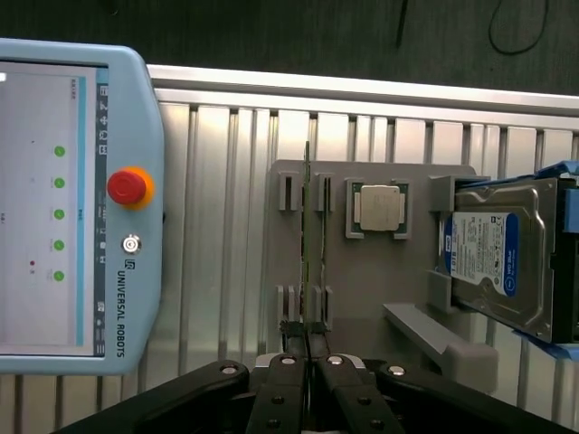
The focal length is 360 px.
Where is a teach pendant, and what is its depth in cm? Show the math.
Position in the image: (54, 208)
Endpoints: (82, 44), (82, 374)
Apparent size = 374 − 44 = 330 px
Real size ≈ 29.3 cm
Depth = focal length × real size / apparent size = 360 × 29.3 / 330 = 32.0 cm
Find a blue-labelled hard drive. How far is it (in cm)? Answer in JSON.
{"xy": [493, 258], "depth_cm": 26.6}
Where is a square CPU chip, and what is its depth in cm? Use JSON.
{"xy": [379, 208], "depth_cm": 34.1}
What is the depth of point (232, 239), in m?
0.358
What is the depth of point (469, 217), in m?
0.299
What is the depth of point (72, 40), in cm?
116.3
